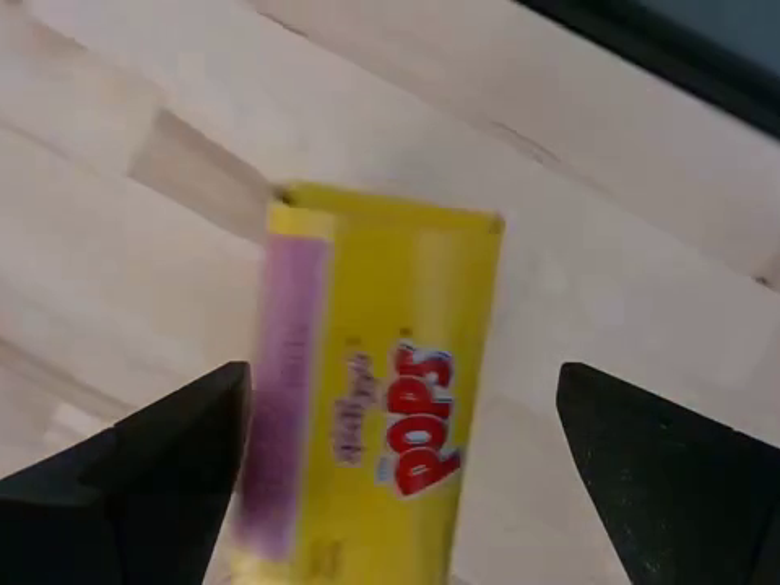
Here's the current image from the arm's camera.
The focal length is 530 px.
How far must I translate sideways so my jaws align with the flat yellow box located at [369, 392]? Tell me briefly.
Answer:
Approximately 0.009 m to the left.
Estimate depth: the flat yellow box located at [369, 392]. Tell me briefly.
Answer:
Roughly 0.086 m from the viewpoint.
